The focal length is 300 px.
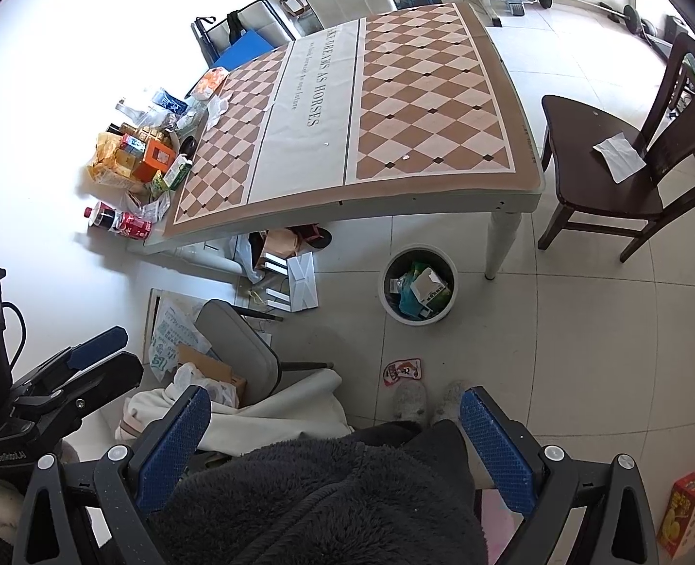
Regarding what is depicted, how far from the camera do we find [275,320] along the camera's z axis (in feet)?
4.572

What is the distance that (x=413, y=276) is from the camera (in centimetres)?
95.9

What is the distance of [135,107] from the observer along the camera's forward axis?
79.7cm

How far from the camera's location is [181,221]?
2.336 ft

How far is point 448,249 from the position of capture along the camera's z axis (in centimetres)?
113.5

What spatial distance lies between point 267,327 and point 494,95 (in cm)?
130.9

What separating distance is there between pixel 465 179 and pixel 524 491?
0.454m

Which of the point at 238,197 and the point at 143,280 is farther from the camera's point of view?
the point at 143,280

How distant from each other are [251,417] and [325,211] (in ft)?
1.947

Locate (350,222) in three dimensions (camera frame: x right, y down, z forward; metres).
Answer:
(0.016, -0.273, 1.352)

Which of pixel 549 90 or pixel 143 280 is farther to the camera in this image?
pixel 549 90

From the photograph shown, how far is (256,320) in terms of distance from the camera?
1.419m

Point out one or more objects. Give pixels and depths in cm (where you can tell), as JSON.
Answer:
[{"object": "grey chair", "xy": [240, 347], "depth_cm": 89.1}, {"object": "red box", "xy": [689, 515]}, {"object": "cola bottle", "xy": [116, 221], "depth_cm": 70.0}, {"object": "dark wooden chair", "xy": [614, 172]}]

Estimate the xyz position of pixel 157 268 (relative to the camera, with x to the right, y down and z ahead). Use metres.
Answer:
(-0.743, -0.068, 1.006)

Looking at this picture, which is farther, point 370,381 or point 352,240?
point 352,240

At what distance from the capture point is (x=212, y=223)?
2.125ft

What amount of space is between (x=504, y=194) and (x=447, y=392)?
79.2 cm

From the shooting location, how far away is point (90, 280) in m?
0.742
